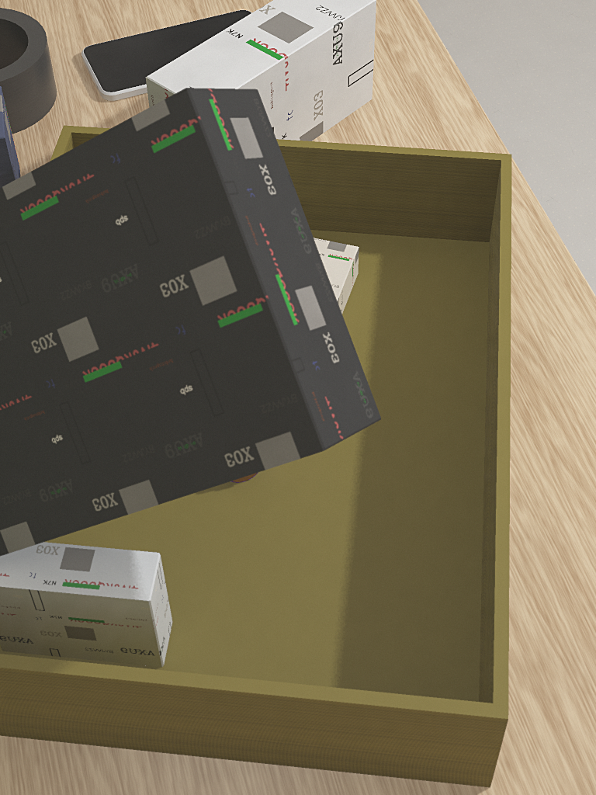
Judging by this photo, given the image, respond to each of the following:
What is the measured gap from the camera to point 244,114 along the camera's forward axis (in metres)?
0.535

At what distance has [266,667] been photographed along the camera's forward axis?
652 millimetres

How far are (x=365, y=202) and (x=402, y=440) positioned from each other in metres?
0.188

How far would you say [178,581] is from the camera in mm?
687

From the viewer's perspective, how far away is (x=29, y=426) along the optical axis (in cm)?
57.8

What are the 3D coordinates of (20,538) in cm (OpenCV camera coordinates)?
(-13.3, 6.8, 59.5)

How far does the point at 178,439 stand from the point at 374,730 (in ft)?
0.547

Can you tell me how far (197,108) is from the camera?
1.652 feet

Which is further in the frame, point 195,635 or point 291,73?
point 291,73

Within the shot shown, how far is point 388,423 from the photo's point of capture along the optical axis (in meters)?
0.759

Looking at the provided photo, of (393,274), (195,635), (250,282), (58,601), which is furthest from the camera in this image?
(393,274)

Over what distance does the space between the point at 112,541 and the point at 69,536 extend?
25 mm

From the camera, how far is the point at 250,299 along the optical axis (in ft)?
1.670

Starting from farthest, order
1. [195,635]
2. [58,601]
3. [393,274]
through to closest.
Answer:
[393,274] → [195,635] → [58,601]

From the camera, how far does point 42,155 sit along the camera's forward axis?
0.934 m

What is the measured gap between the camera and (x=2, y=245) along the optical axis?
0.563 metres

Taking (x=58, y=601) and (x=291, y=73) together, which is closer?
(x=58, y=601)

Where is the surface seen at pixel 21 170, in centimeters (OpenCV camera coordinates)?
(-20.6, -16.9, 92.3)

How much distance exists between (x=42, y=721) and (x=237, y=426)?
0.200m

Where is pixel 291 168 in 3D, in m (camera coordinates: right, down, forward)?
(-0.004, -0.154, 0.834)

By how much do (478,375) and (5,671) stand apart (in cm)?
35.4

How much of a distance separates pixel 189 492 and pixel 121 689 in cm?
10.6
